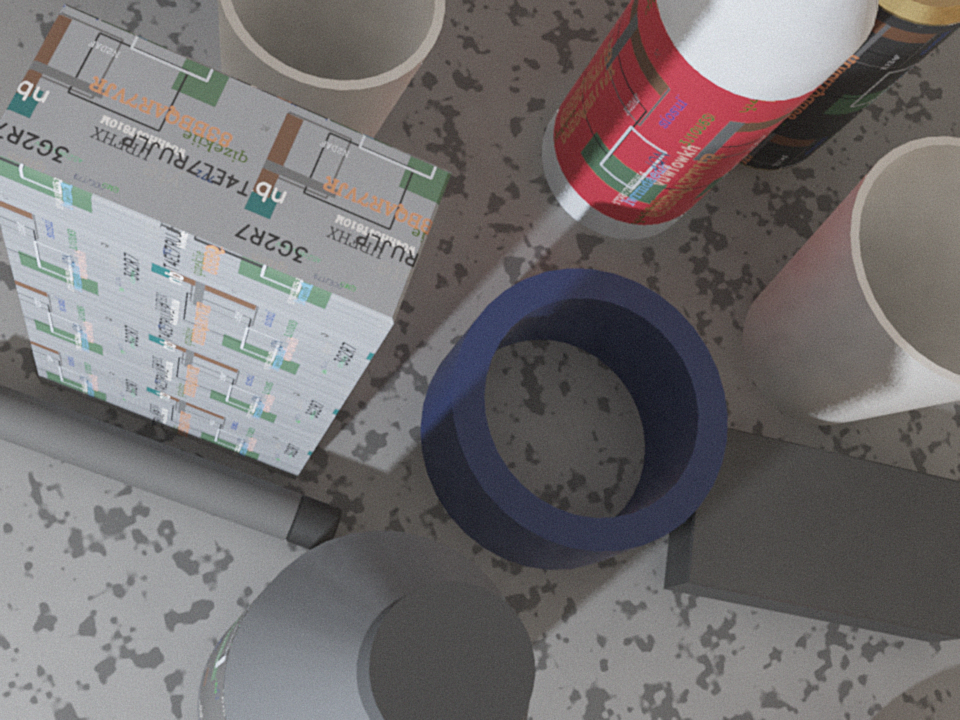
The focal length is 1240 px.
Operator: pixel x=851, y=212 further than 6.3 in from cam
Robot: Yep
Operator: Distance of the cup at x=833, y=311 from camera < 40 in?
Robot: Yep
Operator: between the box at x=201, y=242 and pixel x=873, y=217 which is further from camera
Robot: Pixel x=873, y=217
Operator: Of pixel x=777, y=54 and pixel x=650, y=473, which lies nearer to the camera?
Robot: Pixel x=777, y=54
Operator: Please tell me the depth of pixel x=879, y=433 as seen from the camera. (in inches)
Robot: 19.5 in
Operator: What depth would a depth sensor at the camera report for pixel x=283, y=402, in inches?
Robot: 13.7 in
Operator: Quick one: depth of pixel x=569, y=717, in inches?
Robot: 17.0 in
